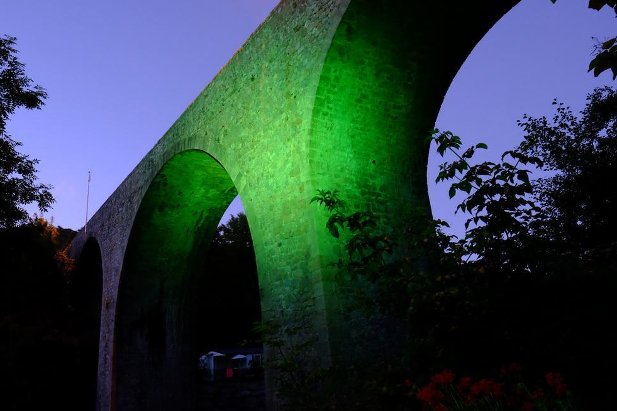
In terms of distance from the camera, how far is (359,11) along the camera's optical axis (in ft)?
18.4

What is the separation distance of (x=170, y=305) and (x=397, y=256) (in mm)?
8326

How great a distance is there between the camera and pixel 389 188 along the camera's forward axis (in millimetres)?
6492

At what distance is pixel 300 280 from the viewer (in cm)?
572

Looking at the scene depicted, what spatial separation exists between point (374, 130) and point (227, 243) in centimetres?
1721

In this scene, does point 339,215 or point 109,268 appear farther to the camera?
point 109,268

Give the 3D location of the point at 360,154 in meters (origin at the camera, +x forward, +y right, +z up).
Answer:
(6.33, 0.68, 0.65)

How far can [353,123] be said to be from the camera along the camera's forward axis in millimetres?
6262

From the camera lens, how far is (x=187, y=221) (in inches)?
473

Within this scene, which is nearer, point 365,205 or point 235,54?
point 365,205

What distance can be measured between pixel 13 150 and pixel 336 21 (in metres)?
9.62

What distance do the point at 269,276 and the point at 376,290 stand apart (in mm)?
1402

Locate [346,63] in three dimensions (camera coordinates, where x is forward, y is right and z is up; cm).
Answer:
(590, 46, 172)

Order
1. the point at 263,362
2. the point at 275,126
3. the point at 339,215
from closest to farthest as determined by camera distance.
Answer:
the point at 339,215
the point at 263,362
the point at 275,126

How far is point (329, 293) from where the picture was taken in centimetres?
530

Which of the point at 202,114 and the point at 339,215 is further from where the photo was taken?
the point at 202,114

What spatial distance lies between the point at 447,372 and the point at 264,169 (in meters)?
4.34

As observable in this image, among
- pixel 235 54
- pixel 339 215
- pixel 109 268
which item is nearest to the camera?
pixel 339 215

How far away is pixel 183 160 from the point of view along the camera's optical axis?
390 inches

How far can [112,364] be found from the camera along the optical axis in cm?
1160

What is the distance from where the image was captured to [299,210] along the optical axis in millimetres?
5805

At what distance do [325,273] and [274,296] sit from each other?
1.11m

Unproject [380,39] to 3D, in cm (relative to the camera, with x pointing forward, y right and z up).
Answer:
(595, 87, 202)
